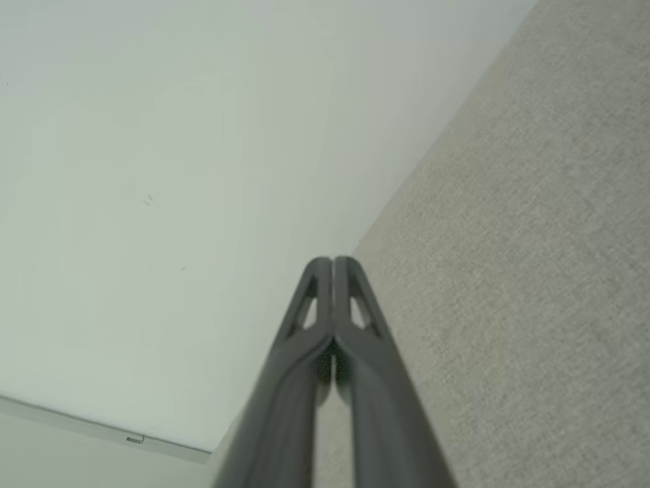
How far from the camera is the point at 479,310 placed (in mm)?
243

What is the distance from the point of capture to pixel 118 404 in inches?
39.43

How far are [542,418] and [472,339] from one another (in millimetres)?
60

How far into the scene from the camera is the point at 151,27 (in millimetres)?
557

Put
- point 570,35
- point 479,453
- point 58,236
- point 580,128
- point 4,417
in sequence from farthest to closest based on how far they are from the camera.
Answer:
point 4,417 > point 58,236 > point 570,35 > point 580,128 > point 479,453

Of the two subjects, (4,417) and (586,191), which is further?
(4,417)

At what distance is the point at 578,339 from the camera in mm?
183

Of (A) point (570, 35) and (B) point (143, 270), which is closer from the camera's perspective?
(A) point (570, 35)

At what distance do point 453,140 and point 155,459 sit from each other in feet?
3.60

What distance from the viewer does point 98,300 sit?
820mm

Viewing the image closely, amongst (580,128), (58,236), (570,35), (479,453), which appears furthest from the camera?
(58,236)

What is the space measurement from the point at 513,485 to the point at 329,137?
0.52 meters

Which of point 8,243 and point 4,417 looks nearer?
point 8,243

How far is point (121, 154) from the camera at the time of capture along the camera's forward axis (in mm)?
655

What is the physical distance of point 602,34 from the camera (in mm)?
247

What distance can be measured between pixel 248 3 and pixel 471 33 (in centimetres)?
27.6

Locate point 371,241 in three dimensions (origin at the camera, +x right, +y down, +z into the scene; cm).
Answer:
(4.5, -0.3, 44.0)

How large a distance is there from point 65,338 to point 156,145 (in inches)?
19.03

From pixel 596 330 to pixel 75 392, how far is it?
1.07 meters

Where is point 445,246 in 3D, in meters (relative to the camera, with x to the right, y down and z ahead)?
(0.081, 0.001, 0.302)

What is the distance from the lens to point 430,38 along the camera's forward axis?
1.836 ft

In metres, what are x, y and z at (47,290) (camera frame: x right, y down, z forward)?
(-0.503, 0.084, 0.808)

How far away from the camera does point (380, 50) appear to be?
22.41 inches
